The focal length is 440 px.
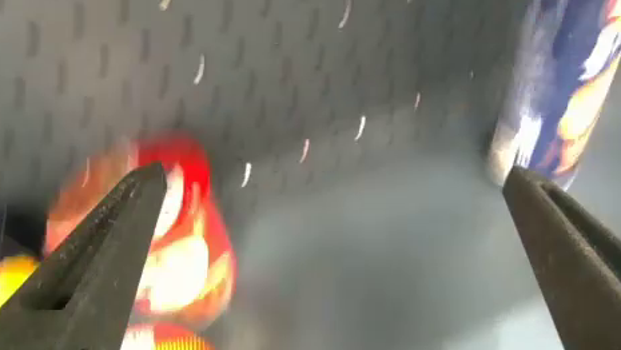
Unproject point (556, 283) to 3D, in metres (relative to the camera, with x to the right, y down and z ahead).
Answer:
(0.054, 0.024, 0.097)

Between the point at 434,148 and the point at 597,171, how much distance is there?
0.120m

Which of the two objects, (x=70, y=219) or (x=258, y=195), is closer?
(x=70, y=219)

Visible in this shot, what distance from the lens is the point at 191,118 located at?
29.1 cm

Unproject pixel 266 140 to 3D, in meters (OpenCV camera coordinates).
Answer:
(-0.033, -0.025, 0.326)

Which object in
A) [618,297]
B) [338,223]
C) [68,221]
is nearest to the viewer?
[618,297]

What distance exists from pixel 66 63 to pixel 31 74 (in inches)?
0.72

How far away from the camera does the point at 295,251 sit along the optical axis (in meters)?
0.329

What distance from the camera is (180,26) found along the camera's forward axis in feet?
0.817

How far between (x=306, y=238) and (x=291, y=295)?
49 mm

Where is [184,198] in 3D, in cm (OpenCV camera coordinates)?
(-7.0, 1.3, 24.2)

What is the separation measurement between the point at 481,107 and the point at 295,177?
17.0cm

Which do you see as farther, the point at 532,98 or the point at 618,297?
the point at 532,98

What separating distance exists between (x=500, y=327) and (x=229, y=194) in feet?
0.695

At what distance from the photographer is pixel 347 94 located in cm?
32.5

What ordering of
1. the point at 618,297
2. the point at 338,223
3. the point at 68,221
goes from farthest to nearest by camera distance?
the point at 338,223 > the point at 68,221 > the point at 618,297

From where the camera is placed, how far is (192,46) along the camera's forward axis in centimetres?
25.9

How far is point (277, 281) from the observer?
314 millimetres

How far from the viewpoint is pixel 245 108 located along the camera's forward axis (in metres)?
0.301

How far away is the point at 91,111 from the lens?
10.27 inches

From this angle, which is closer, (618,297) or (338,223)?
(618,297)

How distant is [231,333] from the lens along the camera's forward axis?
29.2 centimetres

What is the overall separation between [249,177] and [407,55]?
14.6 cm
